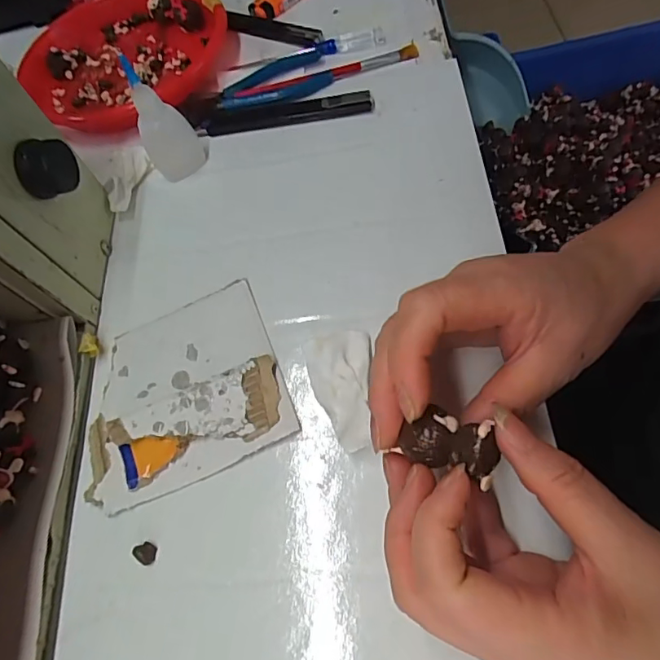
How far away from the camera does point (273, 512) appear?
259 millimetres

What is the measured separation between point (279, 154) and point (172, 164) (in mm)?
76

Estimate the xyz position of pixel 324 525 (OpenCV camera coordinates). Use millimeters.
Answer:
(-3, 96, 252)

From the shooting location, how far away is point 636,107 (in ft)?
2.54

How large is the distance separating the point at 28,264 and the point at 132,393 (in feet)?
0.29

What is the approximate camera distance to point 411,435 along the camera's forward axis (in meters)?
0.21

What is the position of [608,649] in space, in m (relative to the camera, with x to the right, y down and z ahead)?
(0.085, 0.098, 0.160)

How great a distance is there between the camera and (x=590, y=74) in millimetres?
764

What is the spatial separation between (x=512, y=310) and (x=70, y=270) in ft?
0.82

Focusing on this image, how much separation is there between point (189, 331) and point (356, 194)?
13.8cm

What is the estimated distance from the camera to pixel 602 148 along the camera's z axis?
664mm

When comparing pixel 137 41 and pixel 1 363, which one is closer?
pixel 1 363

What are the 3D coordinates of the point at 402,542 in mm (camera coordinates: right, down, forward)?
(27, 80, 195)

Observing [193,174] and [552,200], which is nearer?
[193,174]

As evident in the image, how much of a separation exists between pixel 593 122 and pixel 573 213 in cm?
15.3

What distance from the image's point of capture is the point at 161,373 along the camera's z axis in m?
0.29

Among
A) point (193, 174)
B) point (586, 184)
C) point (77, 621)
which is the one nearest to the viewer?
point (77, 621)

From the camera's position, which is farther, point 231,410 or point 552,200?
point 552,200

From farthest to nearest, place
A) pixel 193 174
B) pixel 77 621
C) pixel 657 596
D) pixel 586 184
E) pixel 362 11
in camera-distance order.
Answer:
pixel 586 184 > pixel 362 11 > pixel 193 174 > pixel 77 621 > pixel 657 596

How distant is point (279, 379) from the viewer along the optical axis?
0.28 metres

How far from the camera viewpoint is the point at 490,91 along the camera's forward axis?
772 millimetres

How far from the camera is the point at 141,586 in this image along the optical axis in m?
0.25

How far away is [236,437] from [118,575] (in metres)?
0.09
